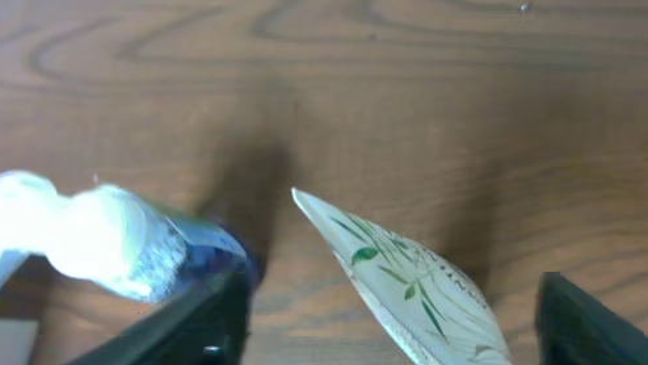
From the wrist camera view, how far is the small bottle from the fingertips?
Distance from the fingertips to the small bottle: 16.8 centimeters.

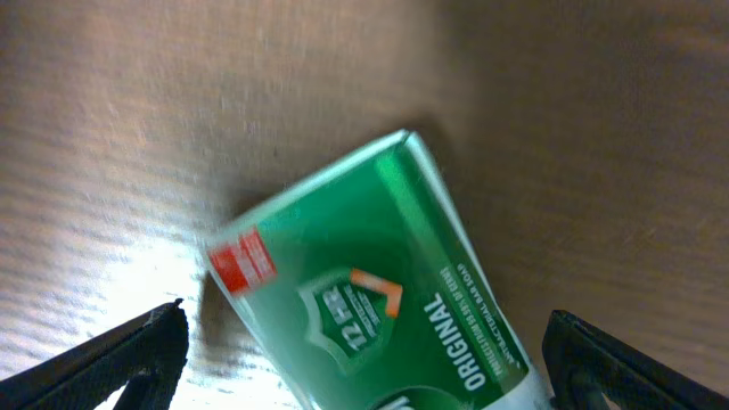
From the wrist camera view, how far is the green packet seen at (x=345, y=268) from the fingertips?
Distance from the fingertips to the green packet: 2.7 centimeters.

